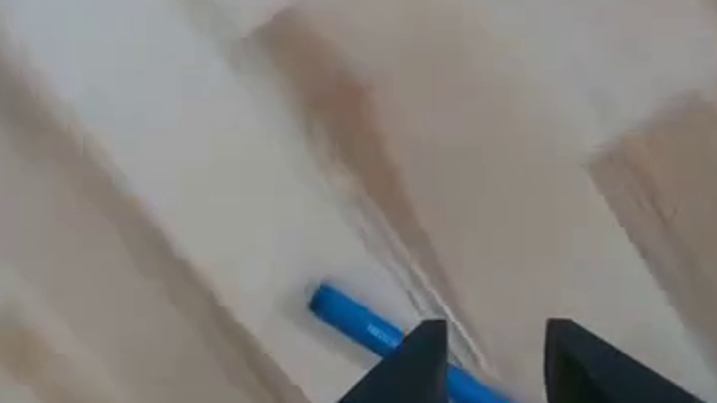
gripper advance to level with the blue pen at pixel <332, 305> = 1.6 inches
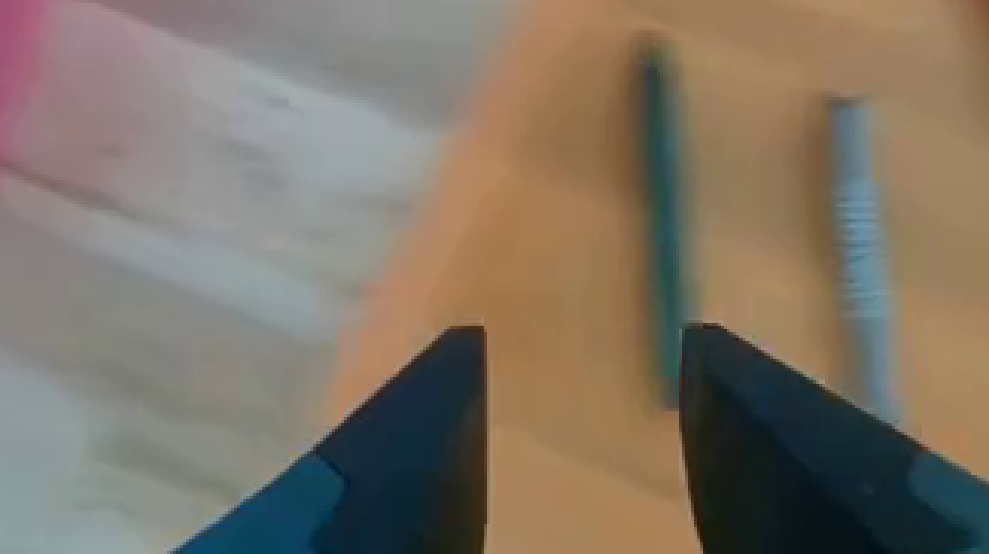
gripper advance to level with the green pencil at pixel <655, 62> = 5.3 inches
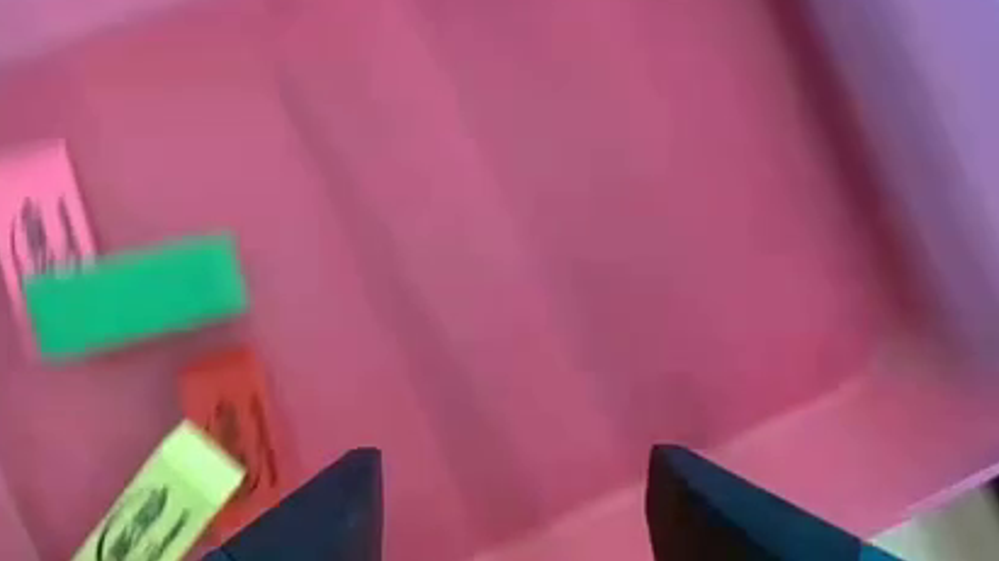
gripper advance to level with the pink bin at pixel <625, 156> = 5.1 inches
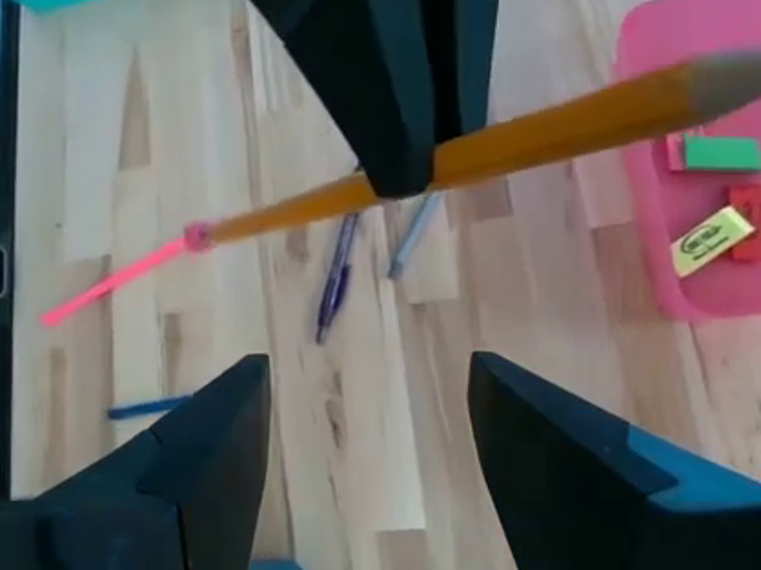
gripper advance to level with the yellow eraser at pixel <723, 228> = 9.7 inches
